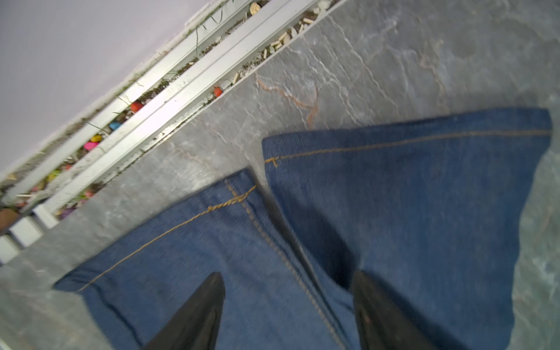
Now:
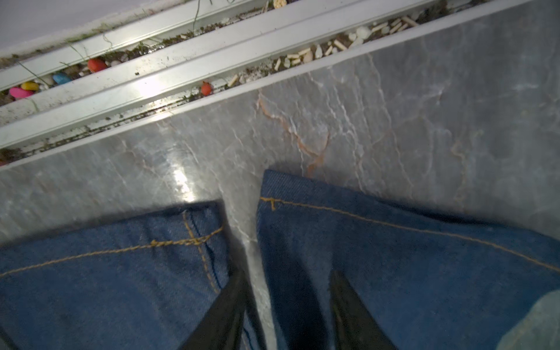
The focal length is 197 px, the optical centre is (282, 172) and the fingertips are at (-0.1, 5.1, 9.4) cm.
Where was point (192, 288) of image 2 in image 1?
[245, 236]
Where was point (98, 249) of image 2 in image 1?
[173, 226]
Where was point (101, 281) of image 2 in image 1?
[180, 251]
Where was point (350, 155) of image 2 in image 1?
[338, 98]
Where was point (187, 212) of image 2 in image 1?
[227, 179]
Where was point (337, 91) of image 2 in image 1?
[312, 52]
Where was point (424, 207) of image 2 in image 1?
[411, 121]
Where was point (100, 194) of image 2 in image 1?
[164, 188]
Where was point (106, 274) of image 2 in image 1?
[182, 243]
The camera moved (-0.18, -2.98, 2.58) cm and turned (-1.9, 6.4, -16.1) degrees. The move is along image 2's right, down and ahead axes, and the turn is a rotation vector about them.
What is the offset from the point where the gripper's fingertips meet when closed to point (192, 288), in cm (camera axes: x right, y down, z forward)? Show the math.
Match in image 1: (245, 236)
Lens distortion: small
Without the rotation = (245, 236) rotated by (1.9, -6.4, 16.1) degrees = (206, 215)
Disparity in y = 215 - 288 = -73 px
Pixels from centre = 215 - 172 = 43 px
Depth = (focal length * move down - pixels from centre * move ahead) / disparity = (197 * (-2.98) - 43 * 2.58) / (-73) = (-587.06 - 110.94) / (-73) = -698 / (-73) = 9.6 cm
Right of the camera ≈ -4.4 cm
Down from the camera ≈ 5.2 cm
Offset = (right, down, depth) - fingertips = (-4.4, 5.2, 9.6) - (-0.1, 5.1, 9.4) = (-4.3, 0.1, 0.2) cm
Would closing now pinch that exact spot? maybe
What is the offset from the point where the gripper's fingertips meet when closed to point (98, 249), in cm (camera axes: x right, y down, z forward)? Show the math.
Match in image 1: (173, 226)
Lens distortion: small
Without the rotation = (173, 226) rotated by (1.9, -6.4, 16.1) degrees = (132, 185)
Disparity in y = 185 - 249 = -64 px
Pixels from centre = 185 - 172 = 13 px
Depth = (focal length * move down - pixels from centre * move ahead) / disparity = (197 * (-2.98) - 13 * 2.58) / (-64) = (-587.06 - 33.54) / (-64) = -620.6 / (-64) = 9.7 cm
Right of the camera ≈ -9.1 cm
Down from the camera ≈ 3.6 cm
Offset = (right, down, depth) - fingertips = (-9.1, 3.6, 9.7) - (-0.1, 5.1, 9.4) = (-9.0, -1.5, 0.3) cm
Would closing now pinch that exact spot? no
